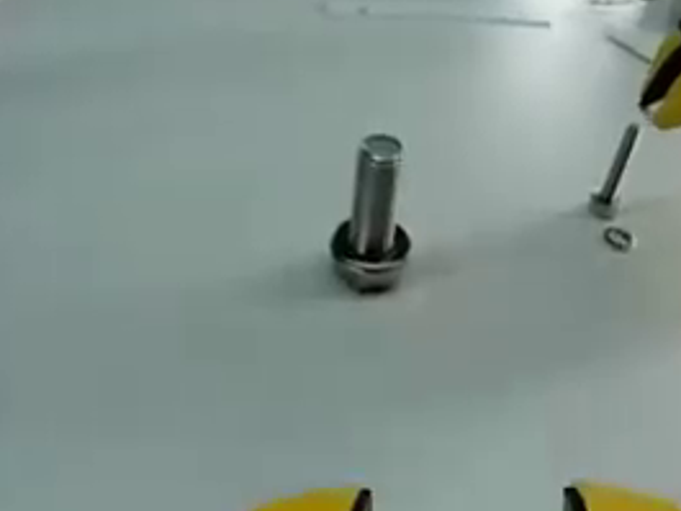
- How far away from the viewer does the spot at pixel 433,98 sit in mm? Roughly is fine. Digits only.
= 407
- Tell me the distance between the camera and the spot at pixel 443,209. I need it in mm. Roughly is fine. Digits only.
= 300
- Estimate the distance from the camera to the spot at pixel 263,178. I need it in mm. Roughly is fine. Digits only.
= 313
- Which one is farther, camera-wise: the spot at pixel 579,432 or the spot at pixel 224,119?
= spot at pixel 224,119
